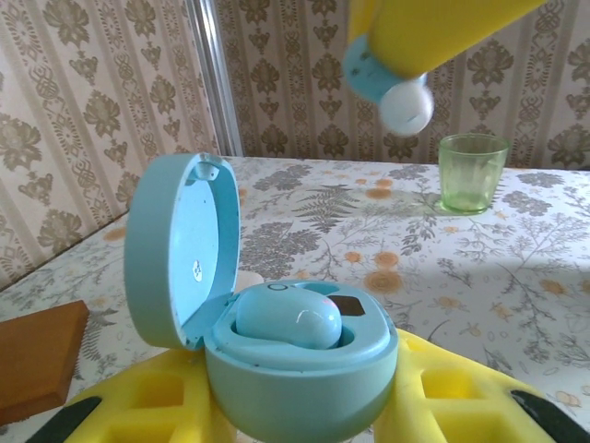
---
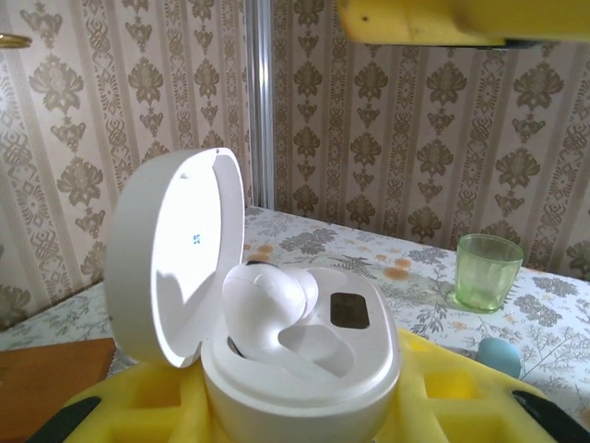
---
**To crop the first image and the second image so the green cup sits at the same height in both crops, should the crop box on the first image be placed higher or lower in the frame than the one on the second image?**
Higher

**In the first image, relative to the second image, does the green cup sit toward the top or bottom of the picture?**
Top

